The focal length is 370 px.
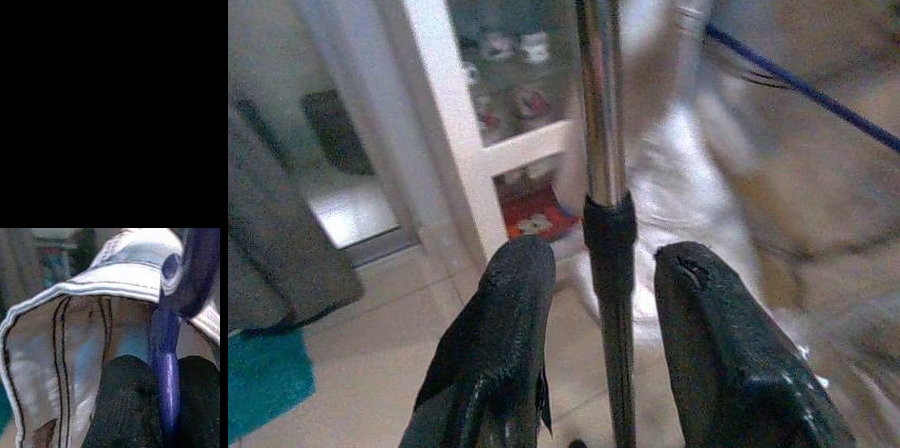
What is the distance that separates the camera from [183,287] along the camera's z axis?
61mm

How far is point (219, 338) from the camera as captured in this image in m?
0.082

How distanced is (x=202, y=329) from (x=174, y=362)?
0.012 meters

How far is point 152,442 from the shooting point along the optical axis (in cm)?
6.2

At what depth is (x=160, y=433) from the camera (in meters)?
0.065

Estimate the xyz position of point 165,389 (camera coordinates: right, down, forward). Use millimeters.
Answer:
(11, 10, 71)

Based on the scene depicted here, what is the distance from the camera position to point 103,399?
71 mm

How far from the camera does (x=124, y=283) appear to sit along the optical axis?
9.6cm

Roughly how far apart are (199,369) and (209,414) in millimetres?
15

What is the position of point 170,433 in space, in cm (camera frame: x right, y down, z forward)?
(1.1, 1.7, 6.6)

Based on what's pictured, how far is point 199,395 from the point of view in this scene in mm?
69

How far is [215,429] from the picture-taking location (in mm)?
62

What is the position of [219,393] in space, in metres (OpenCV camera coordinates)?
(0.022, 0.011, 0.071)

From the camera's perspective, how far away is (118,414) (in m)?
0.066
